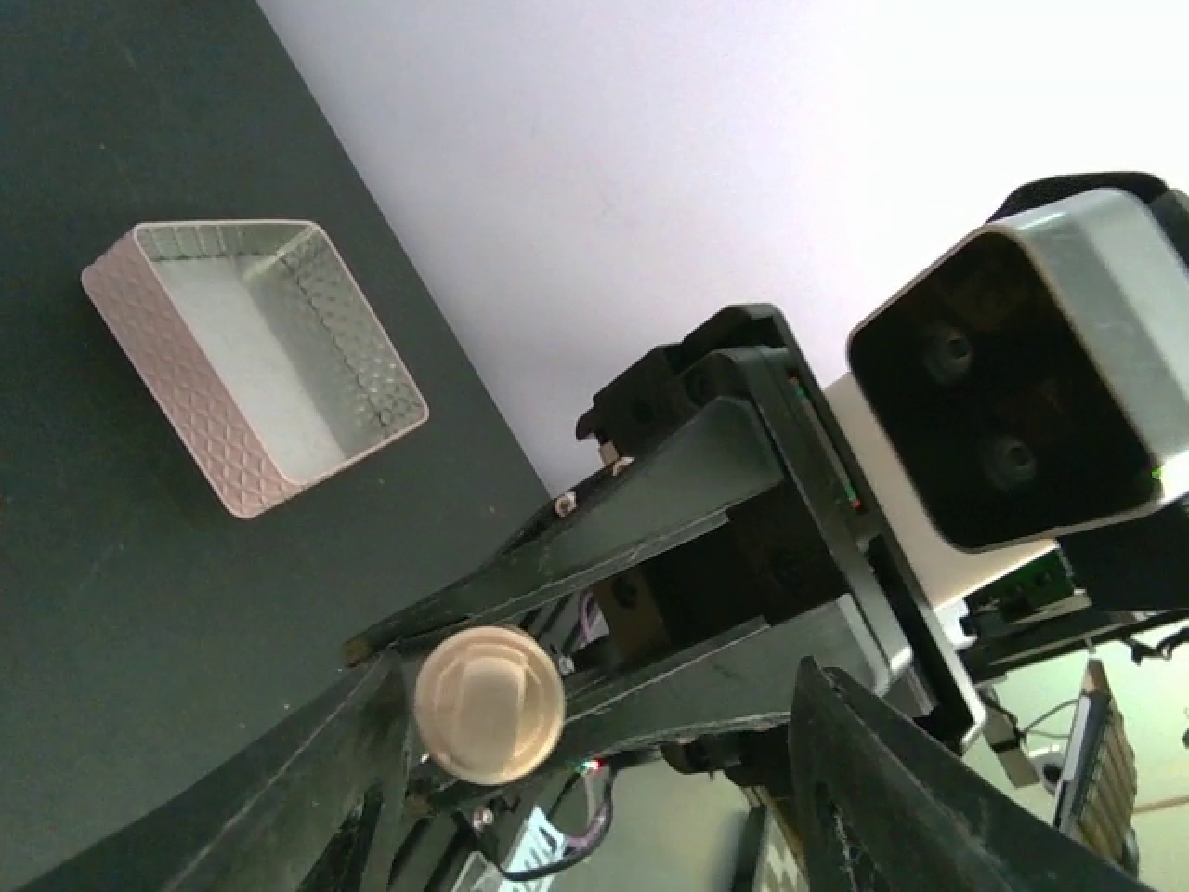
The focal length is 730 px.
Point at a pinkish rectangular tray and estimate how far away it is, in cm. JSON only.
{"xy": [251, 363], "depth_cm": 50.1}
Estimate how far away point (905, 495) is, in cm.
16.4
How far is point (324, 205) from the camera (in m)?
0.657
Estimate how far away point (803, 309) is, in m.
0.715
